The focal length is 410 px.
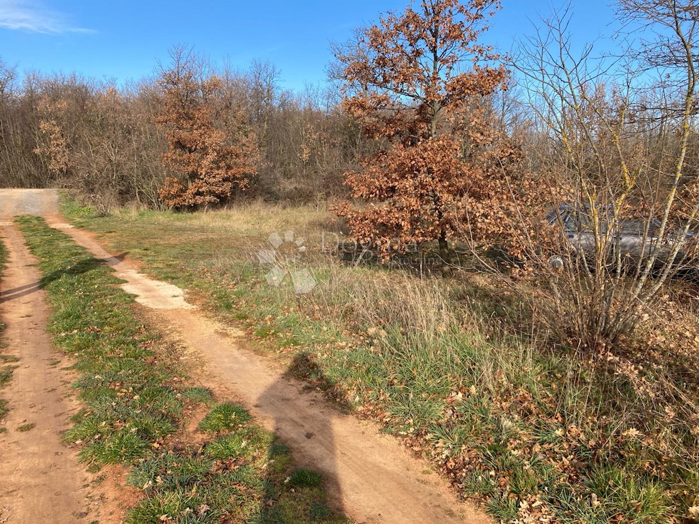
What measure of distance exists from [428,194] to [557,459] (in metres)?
6.33

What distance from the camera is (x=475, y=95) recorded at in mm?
9438

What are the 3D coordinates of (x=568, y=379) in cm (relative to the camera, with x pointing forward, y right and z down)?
(430, 232, 124)

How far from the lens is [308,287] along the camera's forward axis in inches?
326

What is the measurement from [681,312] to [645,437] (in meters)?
2.74

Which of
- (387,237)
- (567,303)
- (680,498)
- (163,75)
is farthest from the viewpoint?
(163,75)

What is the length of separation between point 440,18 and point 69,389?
979 cm

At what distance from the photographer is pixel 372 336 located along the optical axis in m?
6.10

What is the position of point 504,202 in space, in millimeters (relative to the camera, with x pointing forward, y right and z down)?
(6512, 2488, -948)

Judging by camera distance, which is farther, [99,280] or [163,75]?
[163,75]

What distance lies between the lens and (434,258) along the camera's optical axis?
12602mm

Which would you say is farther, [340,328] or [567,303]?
[340,328]

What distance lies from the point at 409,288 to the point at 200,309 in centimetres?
429

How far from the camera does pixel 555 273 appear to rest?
4965 mm

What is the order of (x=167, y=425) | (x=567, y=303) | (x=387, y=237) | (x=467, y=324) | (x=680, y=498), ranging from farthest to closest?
(x=387, y=237)
(x=467, y=324)
(x=567, y=303)
(x=167, y=425)
(x=680, y=498)

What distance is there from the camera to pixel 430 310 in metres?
5.77

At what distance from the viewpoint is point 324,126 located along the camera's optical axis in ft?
119

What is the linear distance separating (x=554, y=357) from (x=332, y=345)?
118 inches

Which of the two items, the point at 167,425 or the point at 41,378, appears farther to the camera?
the point at 41,378

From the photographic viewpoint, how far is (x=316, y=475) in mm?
3586

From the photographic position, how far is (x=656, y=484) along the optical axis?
3.16m

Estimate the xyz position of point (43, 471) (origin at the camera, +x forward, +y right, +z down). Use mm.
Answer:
(3496, -2634, 1802)

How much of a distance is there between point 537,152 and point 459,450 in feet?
11.5
